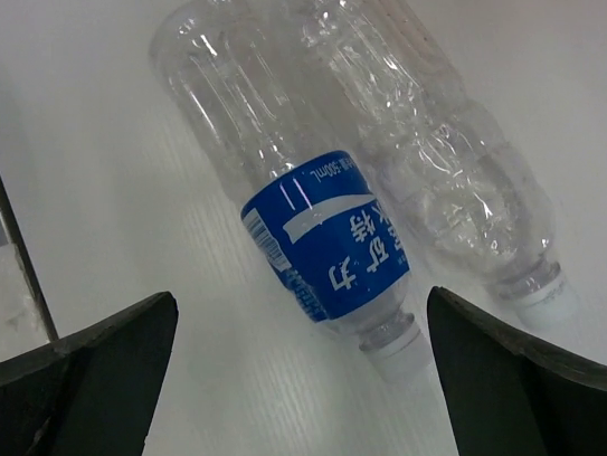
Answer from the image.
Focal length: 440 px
Q: Depth of point x=551, y=152 minus depth of point x=334, y=295? (in inches)
A: 1.7 in.
Q: Which of the two, point x=468, y=322 or point x=57, y=193, is further from the camera?
A: Point x=57, y=193.
Q: In this picture, how far from the camera is point x=159, y=303? (in inches)
A: 5.3 in.
Q: What depth would a depth sensor at the camera report for point x=536, y=285? (in inches)
A: 8.3 in.
Q: How far is point x=536, y=285 from point x=57, y=193? (in inches)
A: 10.9 in.
